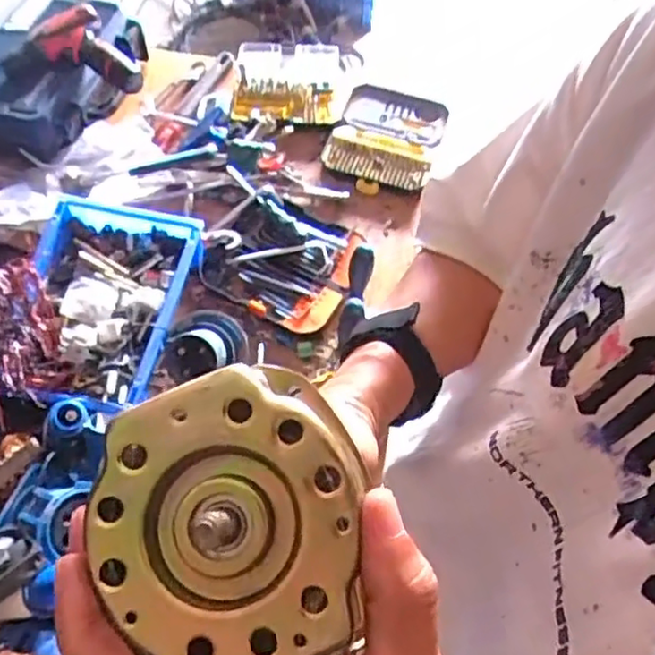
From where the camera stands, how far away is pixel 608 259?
297 millimetres

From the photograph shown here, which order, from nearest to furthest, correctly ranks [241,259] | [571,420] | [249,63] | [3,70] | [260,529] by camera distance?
1. [260,529]
2. [571,420]
3. [241,259]
4. [3,70]
5. [249,63]

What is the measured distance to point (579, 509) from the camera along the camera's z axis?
1.061ft

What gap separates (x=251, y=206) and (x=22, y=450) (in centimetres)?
53.7

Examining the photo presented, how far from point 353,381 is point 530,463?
0.107 metres

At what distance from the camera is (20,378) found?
2.668ft

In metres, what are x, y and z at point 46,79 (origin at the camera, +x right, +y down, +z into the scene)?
(-0.486, -0.429, 1.139)

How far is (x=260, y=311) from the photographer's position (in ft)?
3.281

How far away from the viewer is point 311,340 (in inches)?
38.88

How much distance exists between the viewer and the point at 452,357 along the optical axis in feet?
1.488

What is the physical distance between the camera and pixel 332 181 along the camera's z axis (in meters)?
1.199

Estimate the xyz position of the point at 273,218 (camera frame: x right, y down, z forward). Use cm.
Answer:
(-8.9, -17.8, 108.2)

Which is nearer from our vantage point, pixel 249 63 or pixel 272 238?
pixel 272 238

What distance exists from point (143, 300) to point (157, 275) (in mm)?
72

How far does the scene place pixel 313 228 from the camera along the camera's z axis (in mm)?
1072

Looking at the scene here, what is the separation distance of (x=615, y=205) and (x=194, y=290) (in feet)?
2.639

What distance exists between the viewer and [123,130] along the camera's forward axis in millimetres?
1165

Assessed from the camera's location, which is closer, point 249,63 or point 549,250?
point 549,250

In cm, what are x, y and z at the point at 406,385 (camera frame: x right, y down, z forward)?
(4.9, 3.5, 40.4)

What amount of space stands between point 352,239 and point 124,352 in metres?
0.405

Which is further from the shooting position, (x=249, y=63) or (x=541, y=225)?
(x=249, y=63)

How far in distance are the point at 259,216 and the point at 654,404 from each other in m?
0.921

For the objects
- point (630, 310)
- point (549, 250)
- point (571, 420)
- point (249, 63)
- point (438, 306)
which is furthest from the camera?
point (249, 63)
